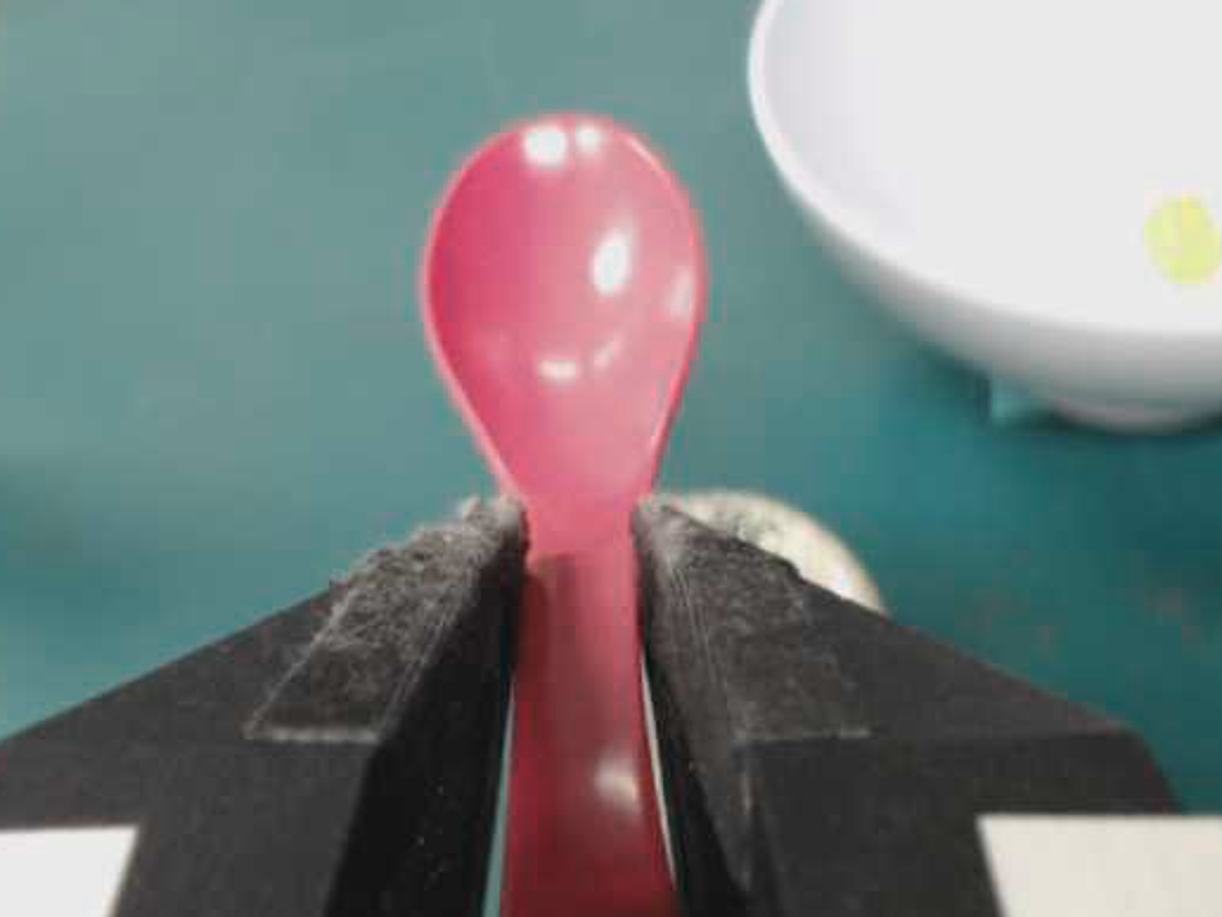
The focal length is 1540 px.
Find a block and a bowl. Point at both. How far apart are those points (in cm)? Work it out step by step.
Block: pixel (1187, 238), depth ~ 32.1 cm
Bowl: pixel (1043, 69), depth ~ 34.7 cm
Offset in the image plane ~ 4.8 cm
Depth offset = 34.7 - 32.1 = 2.6 cm
Distance = sqrt(offset in the image plane**2 + depth offset**2) = sqrt(4.8**2 + 2.6**2) = 5.5 cm
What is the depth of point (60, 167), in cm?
42.7
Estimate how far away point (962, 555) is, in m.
0.29
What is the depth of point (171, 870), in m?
0.08
